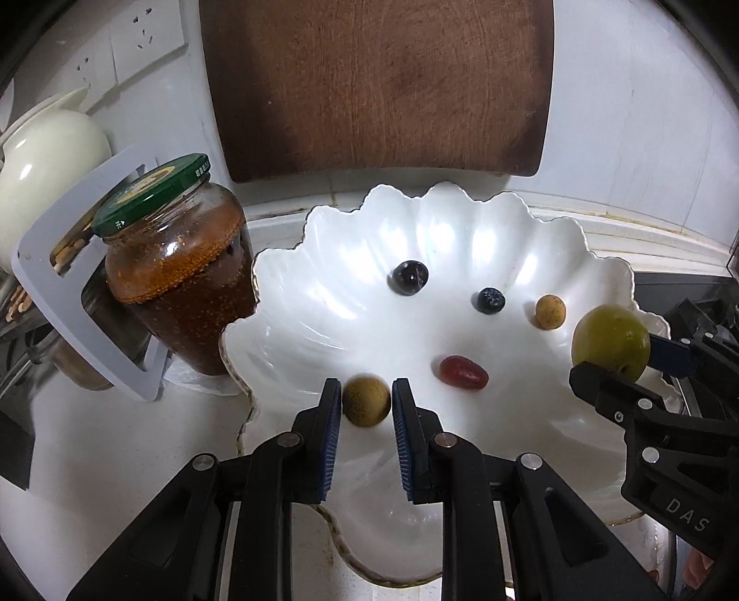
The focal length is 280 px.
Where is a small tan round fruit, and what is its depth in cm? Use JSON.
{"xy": [366, 401], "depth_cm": 10.8}
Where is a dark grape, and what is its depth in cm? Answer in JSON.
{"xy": [410, 277], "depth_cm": 21.7}
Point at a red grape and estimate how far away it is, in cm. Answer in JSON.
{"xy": [463, 372], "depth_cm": 16.6}
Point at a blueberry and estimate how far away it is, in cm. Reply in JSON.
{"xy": [492, 301], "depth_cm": 20.5}
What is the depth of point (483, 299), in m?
0.209
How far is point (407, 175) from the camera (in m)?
0.238
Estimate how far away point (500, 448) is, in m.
0.145
